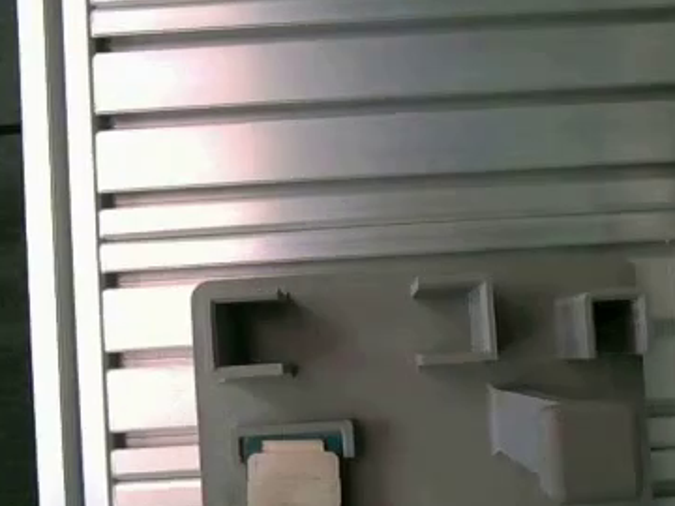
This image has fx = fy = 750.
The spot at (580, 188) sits 14.7 inches from the camera.
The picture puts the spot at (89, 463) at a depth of 14.3 inches.
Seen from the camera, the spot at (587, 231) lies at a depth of 14.6 inches.
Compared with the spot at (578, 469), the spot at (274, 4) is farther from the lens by 7.0 inches.
